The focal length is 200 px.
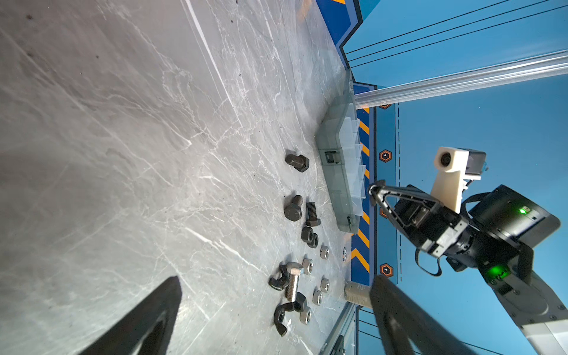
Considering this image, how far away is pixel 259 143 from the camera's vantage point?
9.85 inches

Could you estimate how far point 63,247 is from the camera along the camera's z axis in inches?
4.14

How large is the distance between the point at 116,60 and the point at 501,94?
95.4 centimetres

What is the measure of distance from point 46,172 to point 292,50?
33.3cm

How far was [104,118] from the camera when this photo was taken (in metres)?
0.120

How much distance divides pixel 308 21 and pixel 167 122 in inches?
14.48

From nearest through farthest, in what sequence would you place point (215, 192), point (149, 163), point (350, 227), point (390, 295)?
1. point (390, 295)
2. point (149, 163)
3. point (215, 192)
4. point (350, 227)

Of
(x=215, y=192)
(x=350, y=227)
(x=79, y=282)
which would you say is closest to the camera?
(x=79, y=282)

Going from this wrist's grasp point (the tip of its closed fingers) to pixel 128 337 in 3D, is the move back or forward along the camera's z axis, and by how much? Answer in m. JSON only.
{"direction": "back", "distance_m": 0.032}

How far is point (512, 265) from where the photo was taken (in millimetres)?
282

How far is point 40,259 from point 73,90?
83 mm

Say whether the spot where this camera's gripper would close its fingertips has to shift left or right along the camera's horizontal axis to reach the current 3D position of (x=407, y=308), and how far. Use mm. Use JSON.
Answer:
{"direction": "right", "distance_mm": 50}

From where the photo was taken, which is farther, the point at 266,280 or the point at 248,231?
the point at 266,280

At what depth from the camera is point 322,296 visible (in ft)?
1.342

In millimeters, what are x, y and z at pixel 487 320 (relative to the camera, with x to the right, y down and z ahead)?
(621, 402, 584)

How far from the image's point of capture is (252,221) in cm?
23.8

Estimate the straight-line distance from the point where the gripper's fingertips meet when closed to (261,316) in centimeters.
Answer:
19.9

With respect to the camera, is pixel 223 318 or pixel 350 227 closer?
pixel 223 318

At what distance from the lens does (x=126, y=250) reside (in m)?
0.129

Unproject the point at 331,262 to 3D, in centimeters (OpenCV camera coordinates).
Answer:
(13.9, 20.9, 50.5)

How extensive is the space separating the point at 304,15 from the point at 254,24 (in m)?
0.188

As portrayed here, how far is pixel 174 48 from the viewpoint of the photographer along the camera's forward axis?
0.516ft

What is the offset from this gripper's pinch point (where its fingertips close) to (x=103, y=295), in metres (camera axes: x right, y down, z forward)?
(-0.103, 0.017, 0.025)

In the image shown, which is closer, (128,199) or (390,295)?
(390,295)

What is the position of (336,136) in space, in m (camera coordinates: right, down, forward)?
(0.117, -0.069, 0.388)

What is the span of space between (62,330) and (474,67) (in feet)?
3.165

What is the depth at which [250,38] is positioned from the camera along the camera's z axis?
23.8 cm
